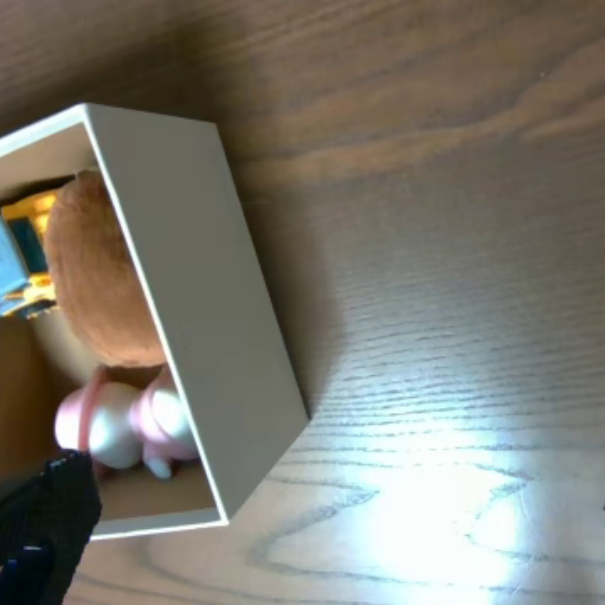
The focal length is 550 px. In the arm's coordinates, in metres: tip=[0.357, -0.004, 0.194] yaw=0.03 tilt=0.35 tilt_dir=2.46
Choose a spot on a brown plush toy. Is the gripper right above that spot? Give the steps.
Brown plush toy: at (93, 271)
Spot straight below the gripper: (454, 291)
Error right in the picture: about -0.159 m
Error up in the picture: about 0.016 m
Picture right, in the arm's axes = (cos(yaw), sin(yaw)) = (cos(0.03), sin(0.03)) = (1.000, 0.030)
Picture up, in the arm's axes = (-sin(yaw), cos(yaw)) = (-0.030, 1.000)
Move = error right * picture right + error up * picture up = -0.159 * (1.000, 0.030) + 0.016 * (-0.030, 1.000) = (-0.159, 0.011) m
New position = tip + move = (0.357, -0.004) + (-0.159, 0.011) = (0.198, 0.007) m
Distance to move = sqrt((-0.159)^2 + 0.011^2) = 0.159 m
Lined up (within 0.02 m)? 0.159 >= 0.02, so no
